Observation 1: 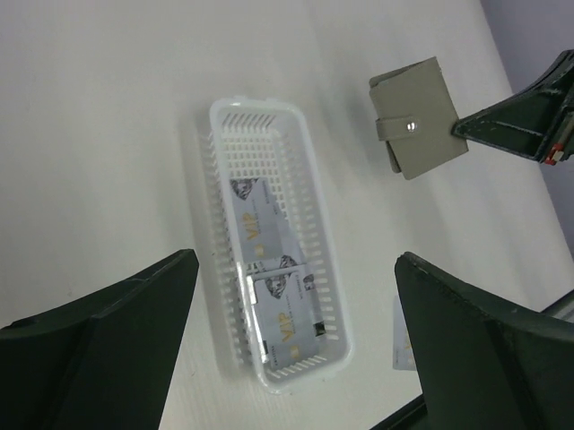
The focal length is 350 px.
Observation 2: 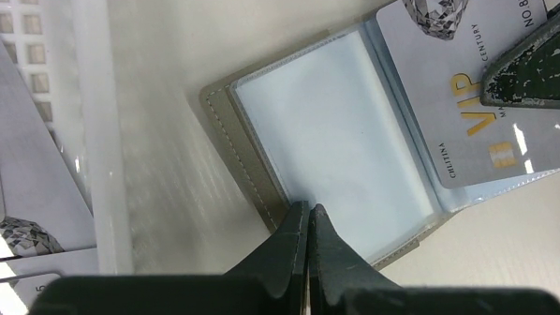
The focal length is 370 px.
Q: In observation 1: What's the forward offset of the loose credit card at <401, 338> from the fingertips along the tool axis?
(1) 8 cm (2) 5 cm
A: 1
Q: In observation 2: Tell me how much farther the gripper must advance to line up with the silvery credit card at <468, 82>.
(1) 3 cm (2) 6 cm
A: 1
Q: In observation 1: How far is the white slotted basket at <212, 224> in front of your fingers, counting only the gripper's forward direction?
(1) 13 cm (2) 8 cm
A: 1
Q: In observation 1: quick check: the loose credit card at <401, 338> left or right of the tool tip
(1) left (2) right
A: 2
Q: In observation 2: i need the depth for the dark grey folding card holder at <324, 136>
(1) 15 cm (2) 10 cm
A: 1
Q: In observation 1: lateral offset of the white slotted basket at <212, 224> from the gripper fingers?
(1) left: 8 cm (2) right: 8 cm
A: 1
